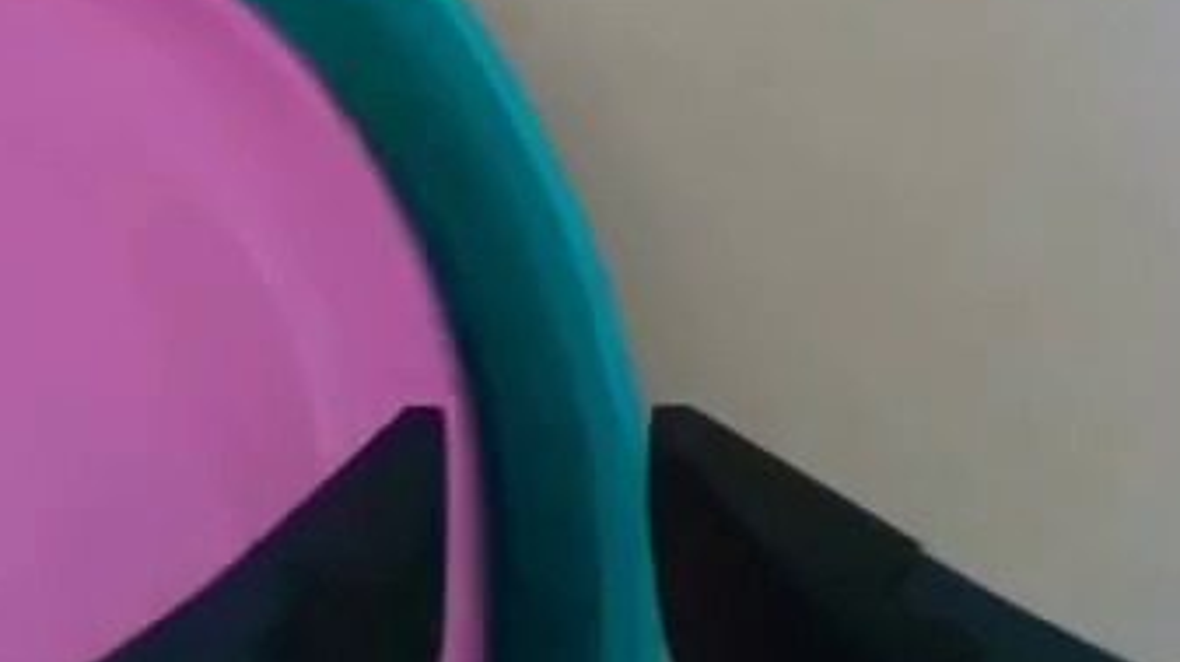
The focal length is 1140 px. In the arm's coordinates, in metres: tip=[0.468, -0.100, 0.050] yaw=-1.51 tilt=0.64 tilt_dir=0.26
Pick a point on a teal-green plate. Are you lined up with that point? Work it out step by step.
Teal-green plate: at (551, 316)
Where the gripper would land, going straight down: (555, 471)
Gap right in the image ≈ 0.001 m
Gap up in the image ≈ 0.017 m
Image right, in the arm's axes = (cos(yaw), sin(yaw)) = (cos(-1.51), sin(-1.51)) = (0.061, -0.998)
Image up, in the arm's axes = (-sin(yaw), cos(yaw)) = (0.998, 0.061)
Move = gap right × image right + gap up × image up = 0.001 × (0.061, -0.998) + 0.017 × (0.998, 0.061) = (0.017, 0.000) m
New position = tip + move = (0.468, -0.100) + (0.017, 0.000) = (0.485, -0.100) m
Length of the move = √(0.017² + 0.000²) = 0.017 m
Lined up (within 0.02 m)? 0.017 < 0.02, so yes
